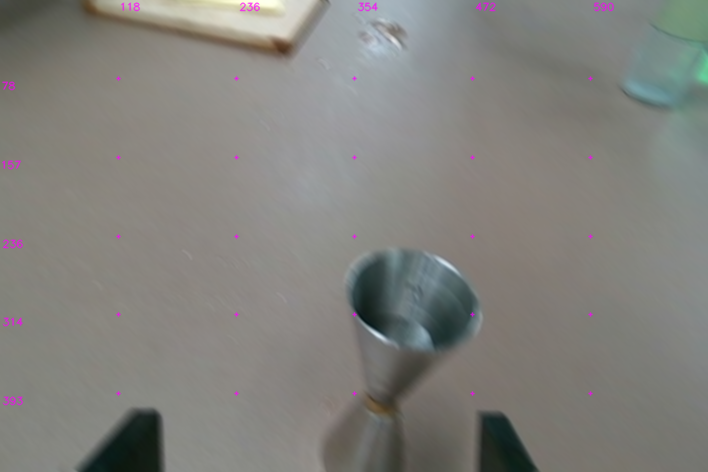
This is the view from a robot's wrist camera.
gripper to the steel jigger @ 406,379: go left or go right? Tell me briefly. Compared with the jaws, the steel jigger @ 406,379 is off to the right.
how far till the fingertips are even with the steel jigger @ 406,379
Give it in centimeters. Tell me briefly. The approach-axis offset between the TCP and the steel jigger @ 406,379 is 3.4 cm.
